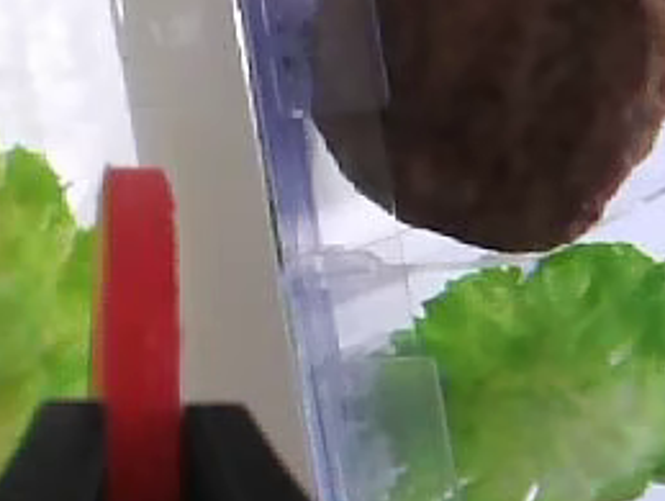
Tell me the distance from the viewpoint to the point at x=186, y=70. Round it.
Answer: 0.26 m.
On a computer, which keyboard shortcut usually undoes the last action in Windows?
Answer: Ctrl+Z
Which lies at a shorter distance from the camera: the point at x=278, y=114 or the point at x=88, y=73?
Answer: The point at x=88, y=73.
What's the depth of the point at pixel x=139, y=314 in this frame? Round it.
Answer: 0.12 m.
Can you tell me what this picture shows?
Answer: It is a close-up view past a red and black gripper of clear plastic dividers, a round brown item that looks like a burger patty, and green leafy pieces that look like lettuce.
Which is nearest the camera out of the point at x=363, y=299 and the point at x=147, y=119?
Answer: The point at x=147, y=119.
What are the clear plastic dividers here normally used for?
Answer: They are normally used to keep items separated in their own compartments.
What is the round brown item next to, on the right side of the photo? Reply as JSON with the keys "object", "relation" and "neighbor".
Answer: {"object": "round brown item", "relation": "next to", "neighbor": "green leafy piece"}
